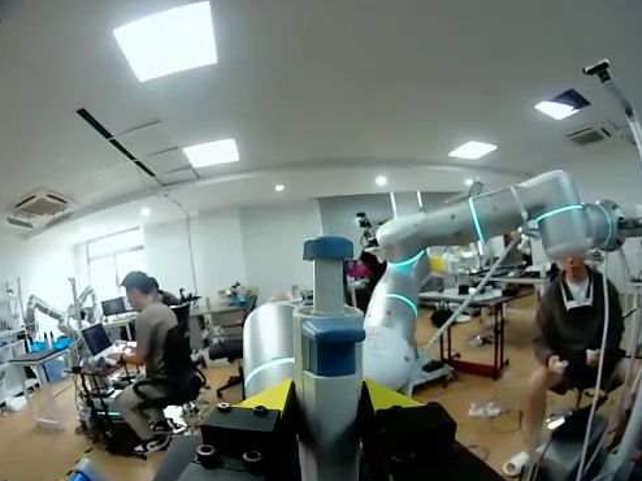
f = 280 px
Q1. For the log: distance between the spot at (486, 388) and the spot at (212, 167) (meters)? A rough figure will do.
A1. 3.89 meters

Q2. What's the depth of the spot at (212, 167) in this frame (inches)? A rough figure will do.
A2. 132 inches

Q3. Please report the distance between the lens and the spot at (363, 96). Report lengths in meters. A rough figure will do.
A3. 2.35 meters

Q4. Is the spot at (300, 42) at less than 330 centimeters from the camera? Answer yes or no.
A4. yes

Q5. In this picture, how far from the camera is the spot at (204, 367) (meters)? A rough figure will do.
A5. 3.28 meters

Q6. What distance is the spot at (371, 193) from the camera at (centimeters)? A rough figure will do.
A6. 571 centimeters

